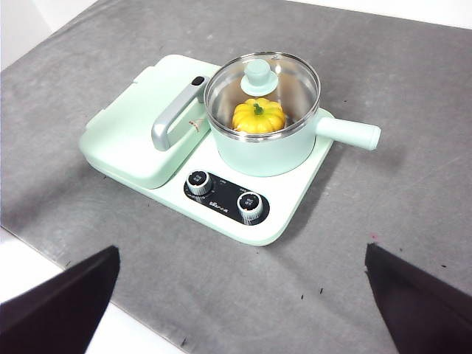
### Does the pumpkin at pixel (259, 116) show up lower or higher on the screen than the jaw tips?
higher

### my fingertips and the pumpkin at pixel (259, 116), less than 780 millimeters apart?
yes

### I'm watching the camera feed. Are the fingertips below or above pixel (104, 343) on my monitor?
above

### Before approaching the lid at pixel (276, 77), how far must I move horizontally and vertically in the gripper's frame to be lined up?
4.4 centimeters to the right, then 3.6 centimeters up

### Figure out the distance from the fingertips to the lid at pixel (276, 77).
around 34.9 centimeters

